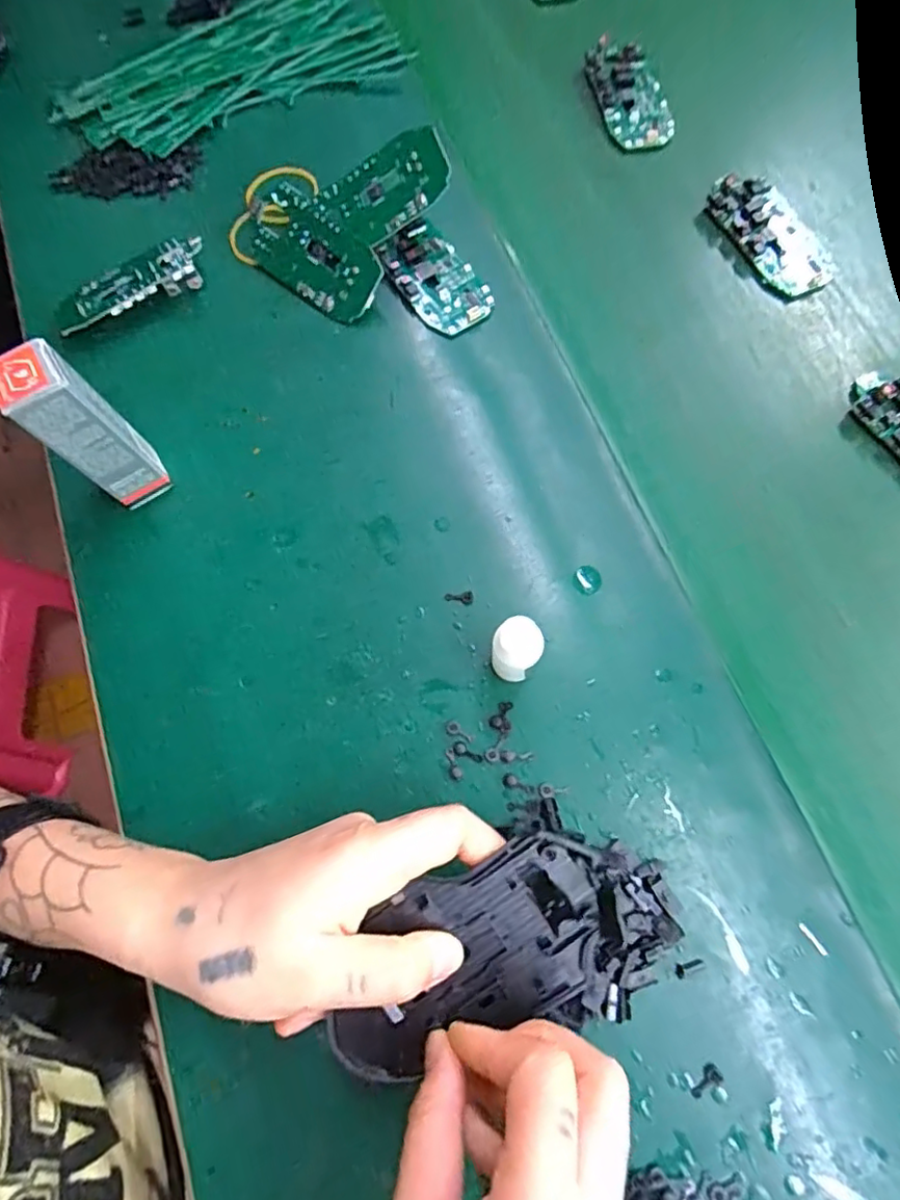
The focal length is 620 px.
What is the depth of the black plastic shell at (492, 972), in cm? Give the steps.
Edge pixels: (326, 1025), (595, 897)
Real size ≈ 11.8 cm
Size in the image = √((595 − 326)² + (1025 − 897)²) = 298 px
Depth = focal length × real size ÷ size in the image = 620 × 11.8 ÷ 298 = 24.6 cm
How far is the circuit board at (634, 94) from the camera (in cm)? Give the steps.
Edge pixels: (604, 36), (649, 151)
Real size ≈ 8.4 cm
Size in the image = √((649 − 604)² + (151 − 36)²) = 123 px
Depth = focal length × real size ÷ size in the image = 620 × 8.4 ÷ 123 = 42.3 cm
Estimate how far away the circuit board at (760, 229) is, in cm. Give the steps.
Edge pixels: (721, 177), (815, 292)
Real size ≈ 9.3 cm
Size in the image = √((815 − 721)² + (292 − 177)²) = 149 px
Depth = focal length × real size ÷ size in the image = 620 × 9.3 ÷ 149 = 38.7 cm
